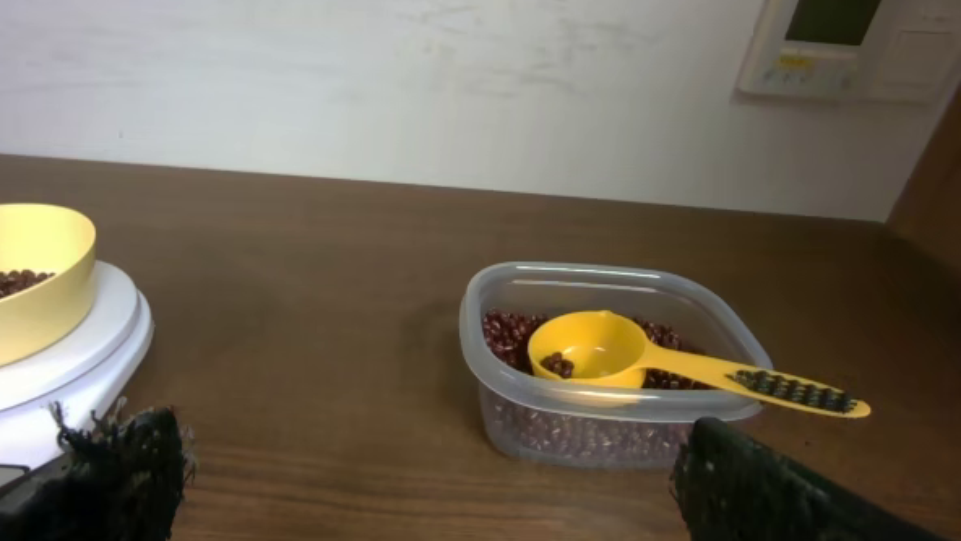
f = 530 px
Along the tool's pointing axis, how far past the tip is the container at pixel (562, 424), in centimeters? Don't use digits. Thirteen centimetres.
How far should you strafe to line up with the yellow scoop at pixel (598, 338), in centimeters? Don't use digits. Nine centimetres to the right.
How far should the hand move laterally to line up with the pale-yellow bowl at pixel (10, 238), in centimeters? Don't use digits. Twenty-seven centimetres to the left.
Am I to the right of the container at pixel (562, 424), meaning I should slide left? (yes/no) No.
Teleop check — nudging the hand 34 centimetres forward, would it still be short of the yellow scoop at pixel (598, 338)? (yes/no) No.
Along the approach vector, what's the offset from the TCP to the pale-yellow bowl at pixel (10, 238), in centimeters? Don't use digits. Twenty-three centimetres.
